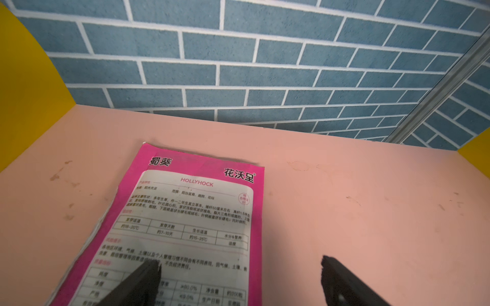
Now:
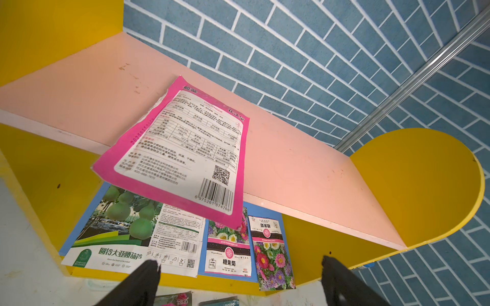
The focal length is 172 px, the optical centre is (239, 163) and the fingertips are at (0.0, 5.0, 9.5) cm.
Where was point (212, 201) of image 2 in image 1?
out of view
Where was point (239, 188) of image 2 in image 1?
out of view
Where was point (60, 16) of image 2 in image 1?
out of view
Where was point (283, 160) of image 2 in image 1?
[341, 234]
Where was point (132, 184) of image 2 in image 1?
out of view
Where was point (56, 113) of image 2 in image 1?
out of view
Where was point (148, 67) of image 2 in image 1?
[101, 149]
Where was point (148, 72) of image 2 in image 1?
[100, 159]
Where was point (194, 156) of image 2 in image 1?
out of view
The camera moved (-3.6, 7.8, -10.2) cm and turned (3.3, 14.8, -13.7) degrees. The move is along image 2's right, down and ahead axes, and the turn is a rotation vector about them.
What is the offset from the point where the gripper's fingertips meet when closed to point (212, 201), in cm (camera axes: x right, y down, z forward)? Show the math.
Match in image 1: out of view, so can't triangulate
Estimated depth ≈ 14.3 cm
Right of the camera ≈ -2.2 cm
Down from the camera ≈ 3.0 cm
From the fingertips = (right, down, depth) - fingertips = (-2.2, 3.0, 14.3) - (0.0, 5.0, 9.5) = (-2.2, -2.0, 4.8) cm
Between the fingers? no
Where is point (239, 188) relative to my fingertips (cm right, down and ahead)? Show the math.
Match in image 1: out of view, so can't triangulate
Estimated depth ≈ 16.7 cm
Right of the camera ≈ -0.1 cm
Down from the camera ≈ 2.3 cm
From the fingertips = (right, down, depth) - fingertips = (-0.1, 2.3, 16.7) - (0.0, 5.0, 9.5) = (-0.1, -2.7, 7.2) cm
Between the fingers? no
